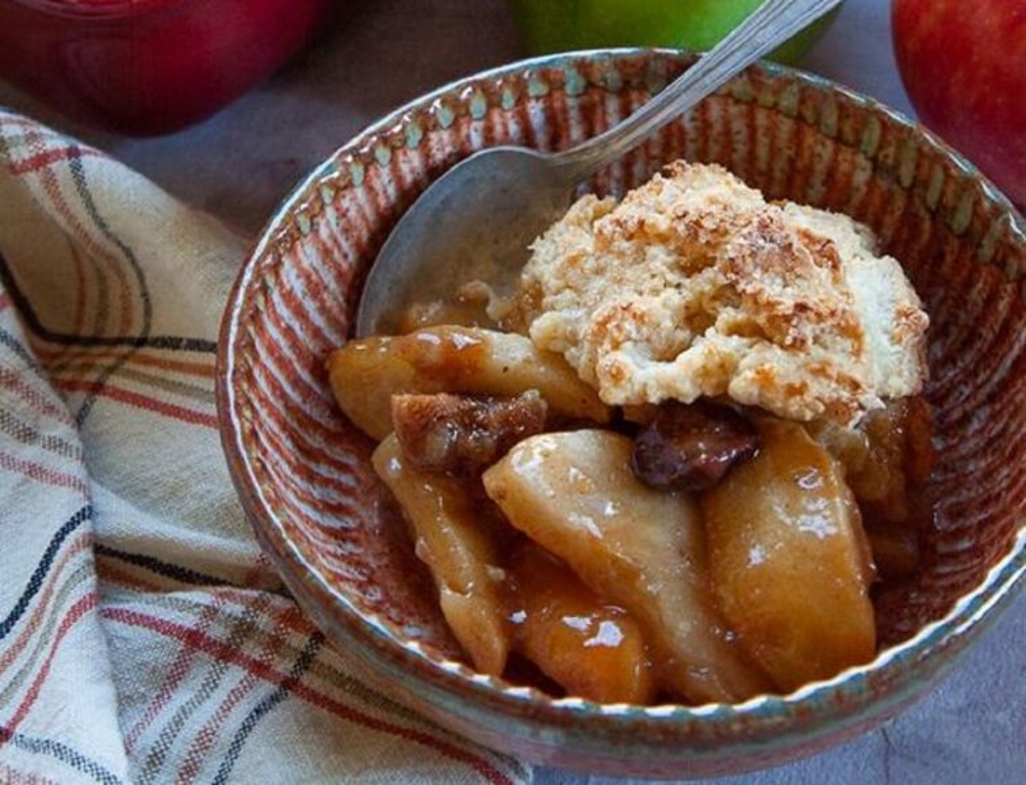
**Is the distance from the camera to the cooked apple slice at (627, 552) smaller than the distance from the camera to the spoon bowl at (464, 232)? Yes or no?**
yes

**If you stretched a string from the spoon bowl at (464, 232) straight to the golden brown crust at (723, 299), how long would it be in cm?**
6.9 cm

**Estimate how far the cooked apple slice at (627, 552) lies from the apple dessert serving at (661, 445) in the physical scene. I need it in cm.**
1.9 cm

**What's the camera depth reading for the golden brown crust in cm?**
39.5 cm

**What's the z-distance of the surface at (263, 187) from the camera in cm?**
52.0 cm

